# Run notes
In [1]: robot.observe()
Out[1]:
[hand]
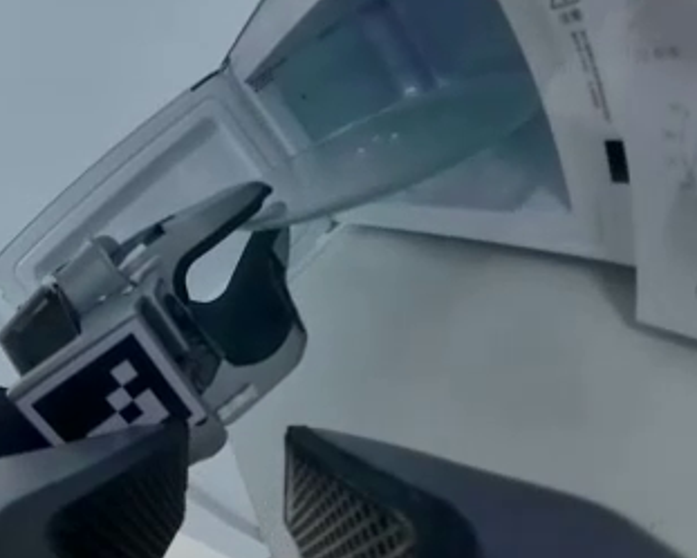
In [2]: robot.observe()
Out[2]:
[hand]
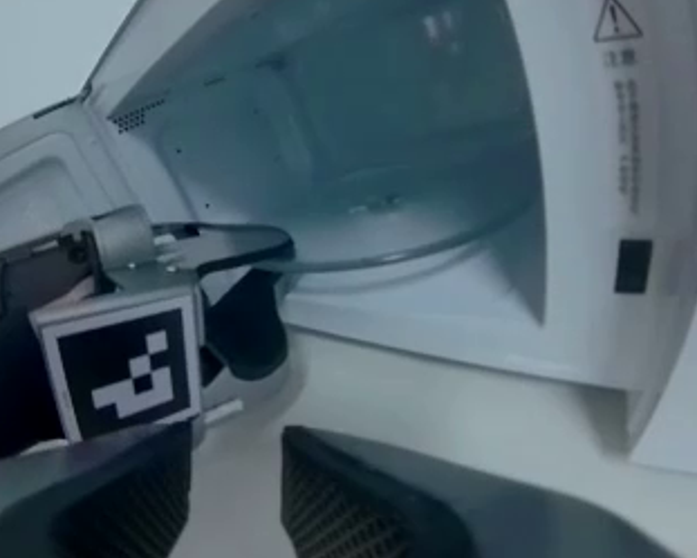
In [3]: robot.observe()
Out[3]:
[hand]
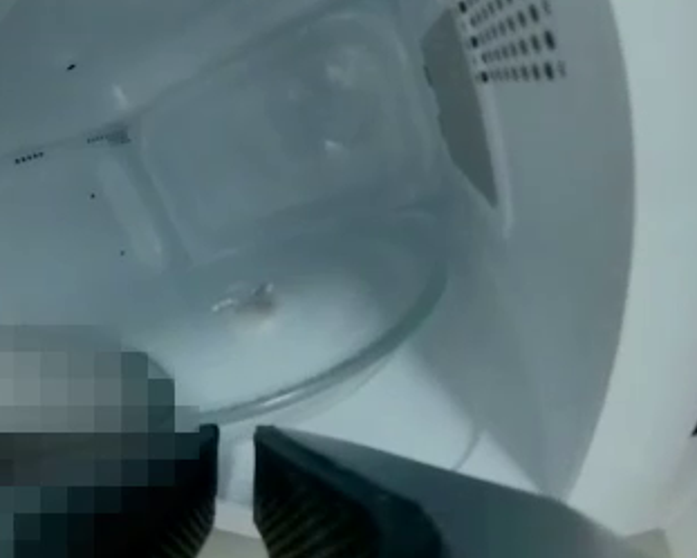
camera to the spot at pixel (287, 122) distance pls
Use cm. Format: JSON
{"answer_cm": 27.8}
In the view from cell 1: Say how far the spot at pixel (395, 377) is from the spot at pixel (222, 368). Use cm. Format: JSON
{"answer_cm": 13.9}
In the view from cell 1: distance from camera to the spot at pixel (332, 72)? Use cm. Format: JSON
{"answer_cm": 39.6}
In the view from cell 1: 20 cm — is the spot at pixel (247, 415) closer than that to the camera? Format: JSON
{"answer": false}
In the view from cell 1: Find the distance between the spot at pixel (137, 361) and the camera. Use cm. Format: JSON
{"answer_cm": 10.0}
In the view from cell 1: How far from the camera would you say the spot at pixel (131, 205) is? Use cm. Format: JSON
{"answer_cm": 30.2}
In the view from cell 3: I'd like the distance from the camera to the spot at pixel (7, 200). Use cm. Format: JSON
{"answer_cm": 16.1}
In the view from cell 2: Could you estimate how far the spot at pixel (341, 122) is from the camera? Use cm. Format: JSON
{"answer_cm": 41.7}
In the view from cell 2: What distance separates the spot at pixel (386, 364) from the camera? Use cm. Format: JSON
{"answer_cm": 23.1}
